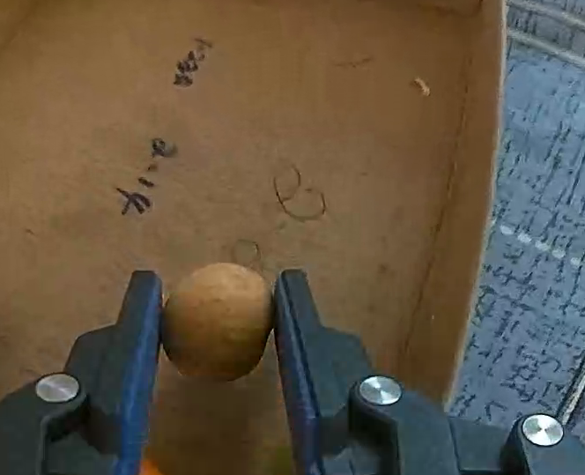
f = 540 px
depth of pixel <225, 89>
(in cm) Approximately 17.0 cm.
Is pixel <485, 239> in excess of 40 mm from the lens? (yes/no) Yes.
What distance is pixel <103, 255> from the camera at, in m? Approximately 0.151 m.
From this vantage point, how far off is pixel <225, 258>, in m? Approximately 0.146 m.
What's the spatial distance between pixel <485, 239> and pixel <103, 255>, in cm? Approximately 10.4 cm.
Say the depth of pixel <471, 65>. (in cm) Approximately 15.6 cm.
